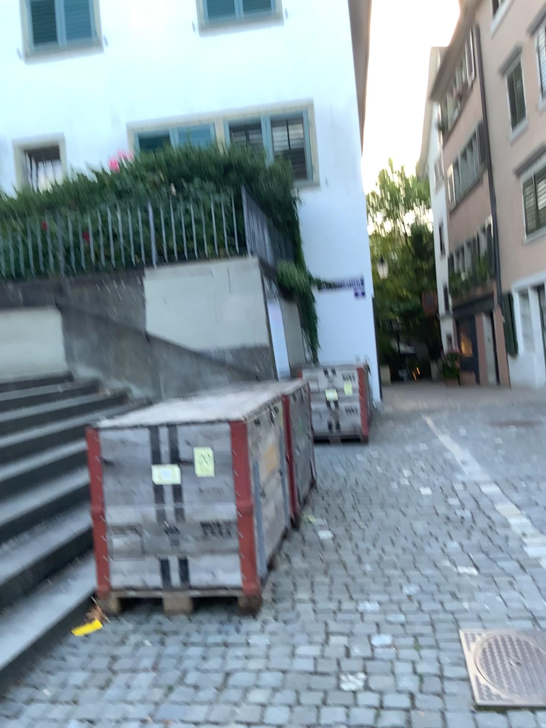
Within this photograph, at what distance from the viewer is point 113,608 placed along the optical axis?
9.68 ft

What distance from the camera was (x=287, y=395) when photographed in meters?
4.11

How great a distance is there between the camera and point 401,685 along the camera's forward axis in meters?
2.19

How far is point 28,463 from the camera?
4.30 metres

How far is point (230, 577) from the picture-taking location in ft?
9.45

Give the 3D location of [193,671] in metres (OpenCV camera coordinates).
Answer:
(-0.31, 1.24, 2.37)

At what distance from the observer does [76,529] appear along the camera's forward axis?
11.8ft

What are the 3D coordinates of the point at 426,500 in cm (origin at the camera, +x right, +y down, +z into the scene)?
(111, 104, 433)

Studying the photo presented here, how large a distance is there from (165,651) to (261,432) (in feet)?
4.29

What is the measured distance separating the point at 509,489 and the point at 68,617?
3.16m

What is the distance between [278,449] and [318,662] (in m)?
1.58

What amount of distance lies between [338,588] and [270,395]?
122 centimetres

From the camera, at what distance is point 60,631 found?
2.73 m

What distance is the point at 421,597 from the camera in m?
2.85

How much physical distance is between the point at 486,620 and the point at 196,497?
1398 millimetres

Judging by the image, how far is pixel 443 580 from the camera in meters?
3.01

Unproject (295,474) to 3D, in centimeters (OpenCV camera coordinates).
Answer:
(17, 84, 428)

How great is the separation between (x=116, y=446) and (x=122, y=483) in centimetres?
19
